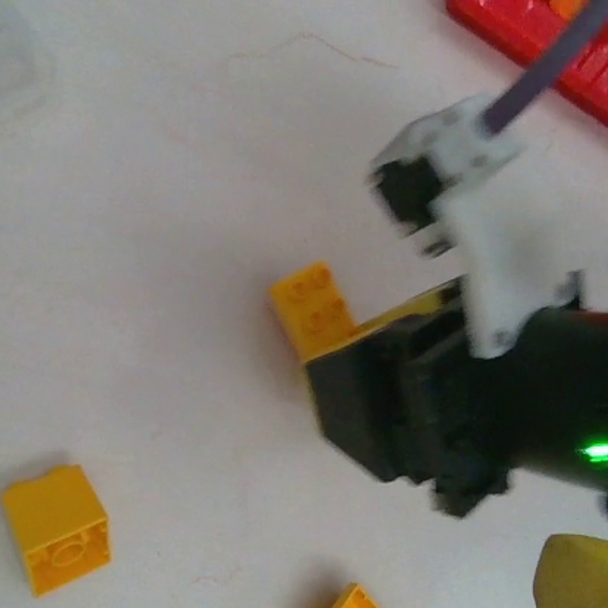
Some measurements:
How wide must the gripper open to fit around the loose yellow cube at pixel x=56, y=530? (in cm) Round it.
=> approx. 3 cm
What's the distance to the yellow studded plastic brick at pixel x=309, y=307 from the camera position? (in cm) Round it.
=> approx. 28 cm
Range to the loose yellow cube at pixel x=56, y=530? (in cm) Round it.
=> approx. 21 cm
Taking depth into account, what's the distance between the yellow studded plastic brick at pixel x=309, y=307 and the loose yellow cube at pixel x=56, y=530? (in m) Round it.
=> approx. 0.15 m
